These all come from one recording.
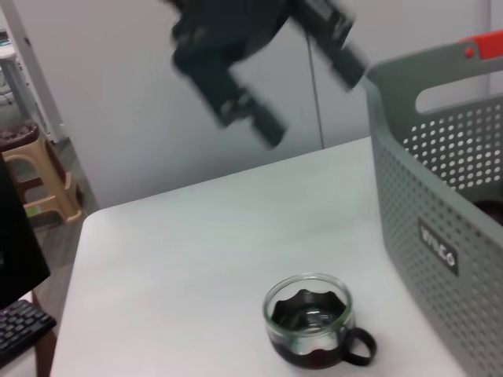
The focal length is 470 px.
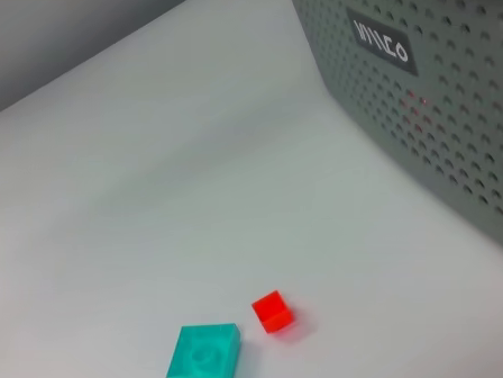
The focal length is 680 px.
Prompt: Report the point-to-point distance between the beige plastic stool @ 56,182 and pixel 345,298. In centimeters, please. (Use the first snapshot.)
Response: ~216.0 cm

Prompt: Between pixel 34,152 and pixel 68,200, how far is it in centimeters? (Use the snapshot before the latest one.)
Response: ~27.5 cm

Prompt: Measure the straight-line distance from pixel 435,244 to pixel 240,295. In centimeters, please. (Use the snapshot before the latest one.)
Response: ~21.9 cm

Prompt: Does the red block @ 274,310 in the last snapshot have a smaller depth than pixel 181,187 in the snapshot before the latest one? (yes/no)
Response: Yes

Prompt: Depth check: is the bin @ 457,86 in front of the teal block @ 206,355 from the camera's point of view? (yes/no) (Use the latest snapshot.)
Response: Yes

